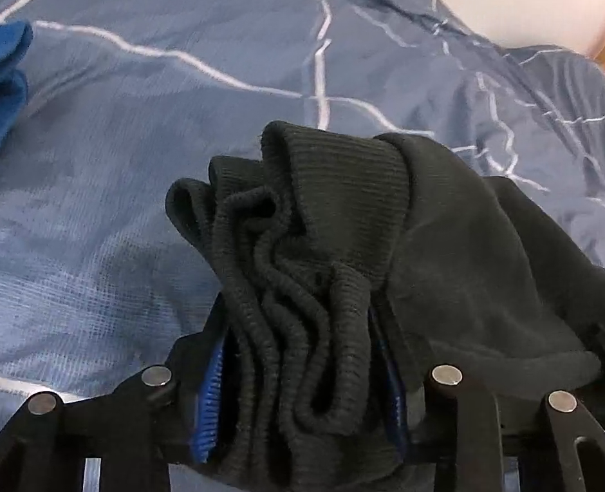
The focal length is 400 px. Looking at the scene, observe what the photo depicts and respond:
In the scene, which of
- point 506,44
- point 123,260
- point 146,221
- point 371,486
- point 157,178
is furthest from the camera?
point 506,44

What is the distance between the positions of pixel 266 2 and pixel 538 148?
19.22 inches

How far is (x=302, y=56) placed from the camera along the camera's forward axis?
0.383m

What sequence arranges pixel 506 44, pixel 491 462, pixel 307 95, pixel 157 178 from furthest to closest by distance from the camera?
pixel 506 44
pixel 307 95
pixel 157 178
pixel 491 462

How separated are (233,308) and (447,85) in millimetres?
517

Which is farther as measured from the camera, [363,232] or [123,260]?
[123,260]

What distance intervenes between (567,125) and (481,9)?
0.500m

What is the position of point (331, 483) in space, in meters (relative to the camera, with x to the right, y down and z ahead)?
(0.007, 0.062, 0.089)

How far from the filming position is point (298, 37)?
15.67 inches

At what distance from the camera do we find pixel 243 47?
349 mm

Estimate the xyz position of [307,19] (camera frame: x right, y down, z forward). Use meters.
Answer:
(0.007, -0.280, 0.435)

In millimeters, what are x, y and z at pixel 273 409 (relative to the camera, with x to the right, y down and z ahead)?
(-7, 40, 90)

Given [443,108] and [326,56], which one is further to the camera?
[443,108]

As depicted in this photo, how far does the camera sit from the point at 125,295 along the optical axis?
185 millimetres

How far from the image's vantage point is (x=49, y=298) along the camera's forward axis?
16.1 cm

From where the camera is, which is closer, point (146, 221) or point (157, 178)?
point (146, 221)

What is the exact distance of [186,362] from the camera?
0.271 ft

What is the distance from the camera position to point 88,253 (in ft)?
0.613

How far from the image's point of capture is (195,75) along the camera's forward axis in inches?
12.11

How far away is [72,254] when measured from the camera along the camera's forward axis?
18.2cm

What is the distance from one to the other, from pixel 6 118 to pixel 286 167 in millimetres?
185

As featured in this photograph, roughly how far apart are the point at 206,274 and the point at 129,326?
0.054 meters

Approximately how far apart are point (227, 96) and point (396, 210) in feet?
0.798
